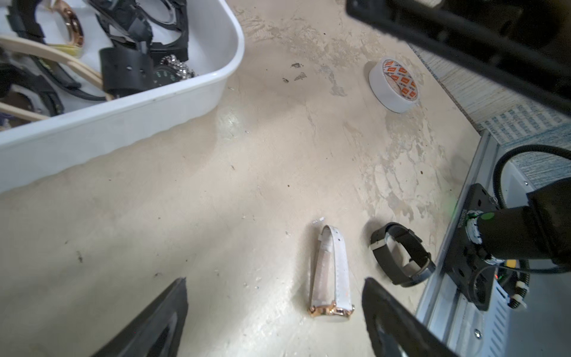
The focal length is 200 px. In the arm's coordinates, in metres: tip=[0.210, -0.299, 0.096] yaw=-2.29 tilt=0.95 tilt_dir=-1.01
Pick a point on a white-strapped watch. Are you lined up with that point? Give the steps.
White-strapped watch: at (324, 308)
Spot straight below the gripper: (240, 279)
Error right in the picture ≈ 0.065 m
Error up in the picture ≈ -0.019 m
Picture right, in the arm's axes = (cos(yaw), sin(yaw)) = (cos(-2.29), sin(-2.29)) = (-0.659, -0.752)
Picture up, in the arm's axes = (-sin(yaw), cos(yaw)) = (0.752, -0.659)
Move = error right × picture right + error up × picture up = 0.065 × (-0.659, -0.752) + (-0.019) × (0.752, -0.659) = (-0.057, -0.036) m
New position = tip + move = (0.210, -0.299) + (-0.057, -0.036) = (0.153, -0.335) m
Distance to move = √((-0.057)² + (-0.036)²) = 0.067 m
Lined up (within 0.02 m)? 0.067 ≥ 0.02, so no
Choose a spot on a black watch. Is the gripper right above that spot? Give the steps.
Black watch: at (407, 275)
Spot straight below the gripper: (240, 279)
Error right in the picture ≈ 0.156 m
Error up in the picture ≈ 0.001 m
Picture right, in the arm's axes = (cos(yaw), sin(yaw)) = (cos(-2.29), sin(-2.29)) = (-0.659, -0.752)
Picture up, in the arm's axes = (-sin(yaw), cos(yaw)) = (0.752, -0.659)
Move = error right × picture right + error up × picture up = 0.156 × (-0.659, -0.752) + 0.001 × (0.752, -0.659) = (-0.102, -0.118) m
New position = tip + move = (0.210, -0.299) + (-0.102, -0.118) = (0.108, -0.417) m
Distance to move = √((-0.102)² + (-0.118)²) = 0.156 m
Lined up (within 0.02 m)? 0.156 ≥ 0.02, so no
